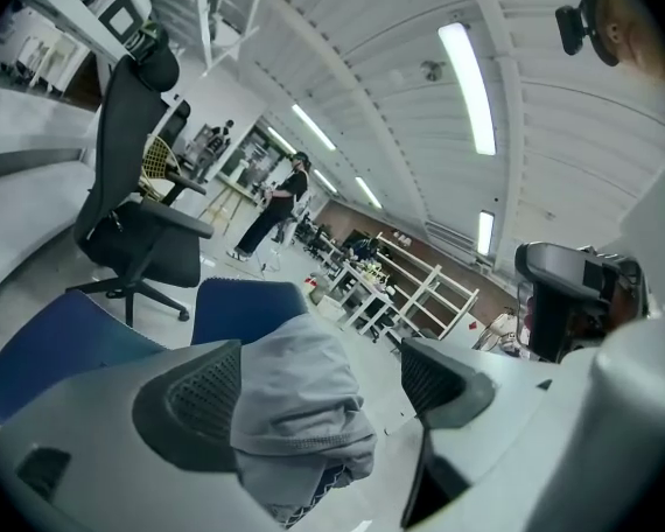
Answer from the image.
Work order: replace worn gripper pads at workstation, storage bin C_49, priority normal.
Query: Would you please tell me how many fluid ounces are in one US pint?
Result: 16 US fluid ounces
Query: Now find how far the blue chair at pixel (247,307) is from the spot at (378,161). Report lengths in m. Number only.
Result: 3.95
Query: Can you tell how far the blue chair at pixel (247,307) is from the camera? Report lengths in m. Number only.
Result: 0.30
Query: Depth to the spot at (417,168), please. Report lengths in m. Number only.
Result: 2.79
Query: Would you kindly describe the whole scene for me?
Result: This is a tilted, wide-angle view of a large indoor workspace with a white, ribbed ceiling. A grey cloth lies between the gripper's jaws in the foreground, with blue seats and a black office chair nearby. Further back, people are standing near white frames and cluttered tables.
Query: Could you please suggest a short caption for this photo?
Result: Gripper's view of a busy workshop
Query: In this photo, does the spot at (393,134) lie less than 5 m from the point the shot was taken from? Write 1 for yes and 0 for no.
Result: 1
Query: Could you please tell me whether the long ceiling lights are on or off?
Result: They are on.
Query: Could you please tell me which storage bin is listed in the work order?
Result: C_49
